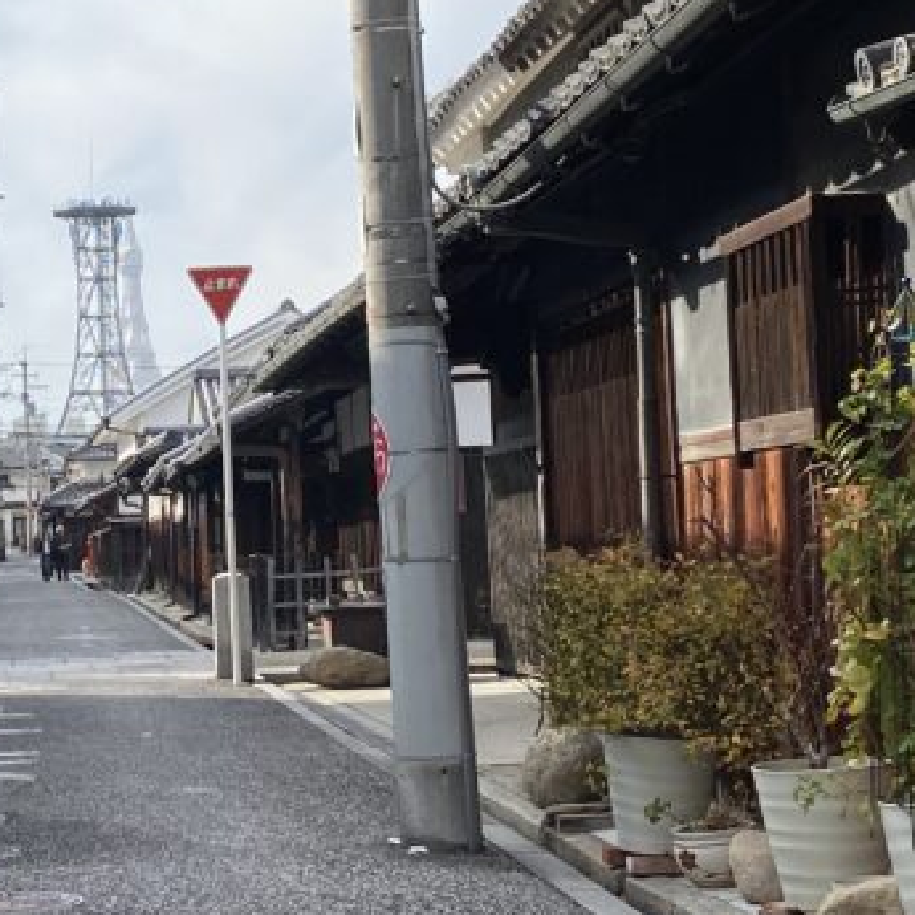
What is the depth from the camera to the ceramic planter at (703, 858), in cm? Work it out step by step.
Edges: (673, 854), (730, 854)
Actual size across the view ≈ 24.1 cm
Apparent size = 730 - 673 = 57 px
Focal length ≈ 2220 px
Depth = focal length * actual size / apparent size = 2220 * 24.1 / 57 = 938.6 cm
